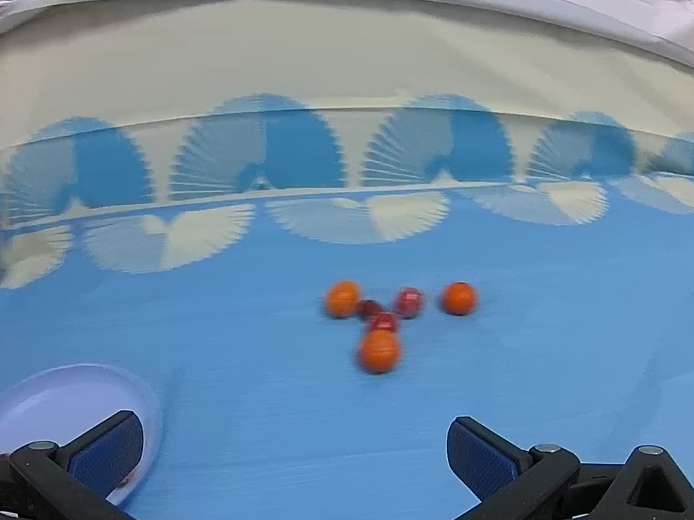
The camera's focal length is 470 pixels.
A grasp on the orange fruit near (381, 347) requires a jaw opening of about 3.8 centimeters.
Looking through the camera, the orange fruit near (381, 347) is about 41.9 centimeters away.
